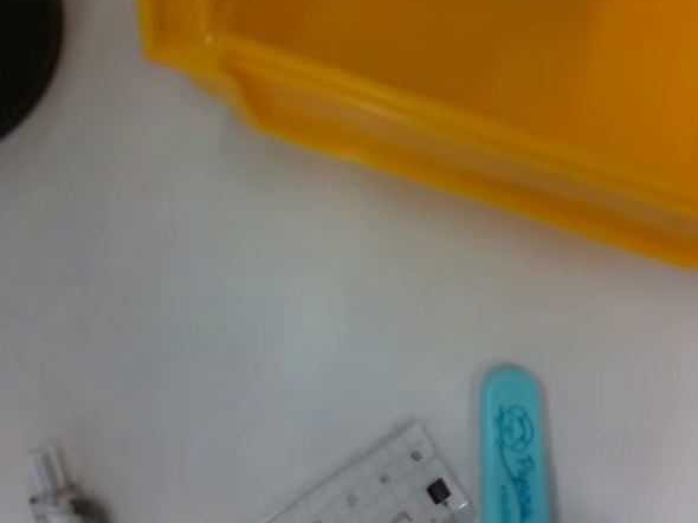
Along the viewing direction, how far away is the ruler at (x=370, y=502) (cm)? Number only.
18.1
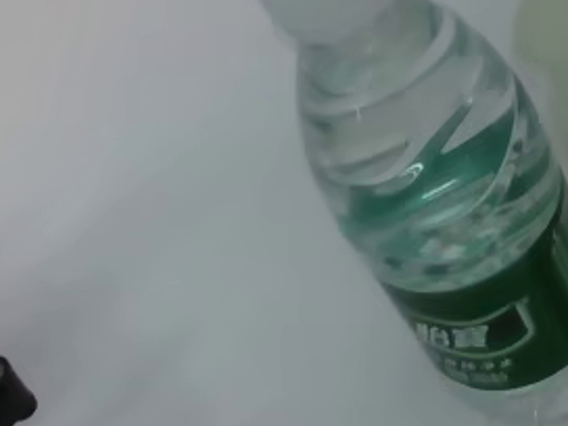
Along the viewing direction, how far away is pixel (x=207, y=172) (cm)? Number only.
52.0
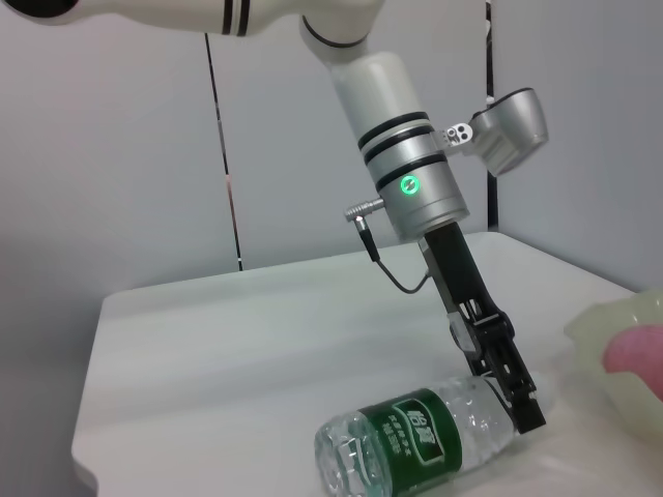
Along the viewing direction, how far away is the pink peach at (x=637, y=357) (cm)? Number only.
47.0
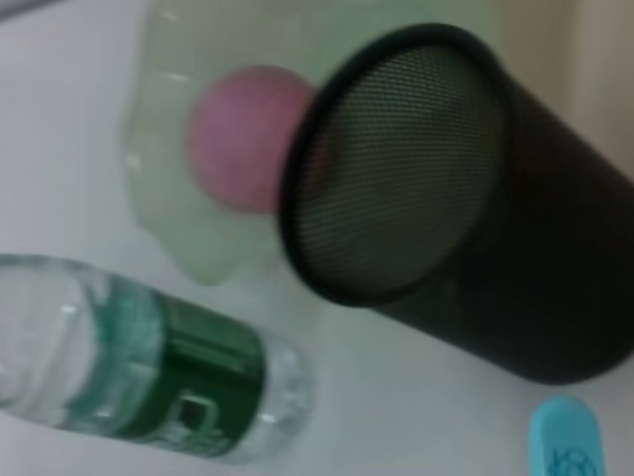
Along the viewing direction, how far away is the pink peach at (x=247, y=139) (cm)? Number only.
38.2
